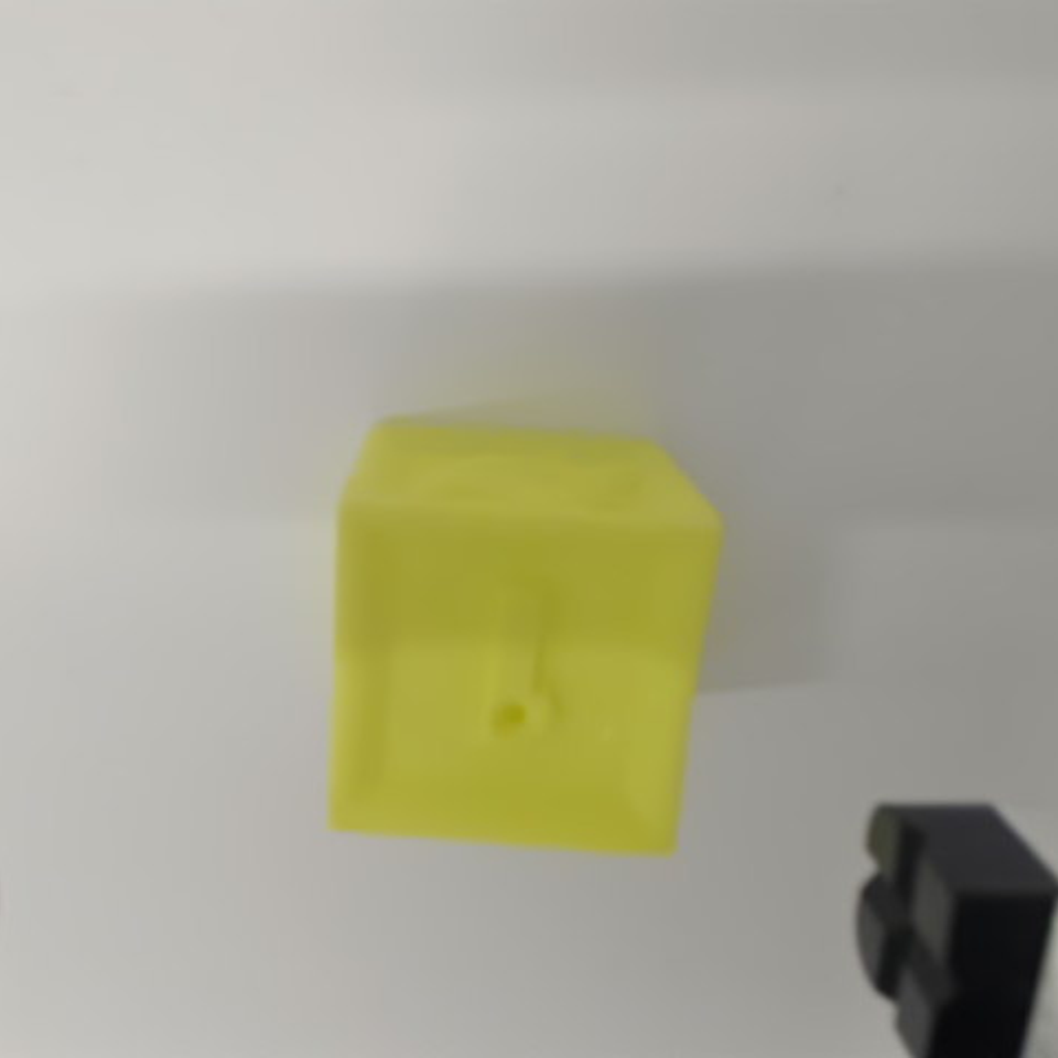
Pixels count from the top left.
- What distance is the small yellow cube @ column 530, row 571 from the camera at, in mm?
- 163 mm
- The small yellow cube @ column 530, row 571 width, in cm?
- 5.4 cm
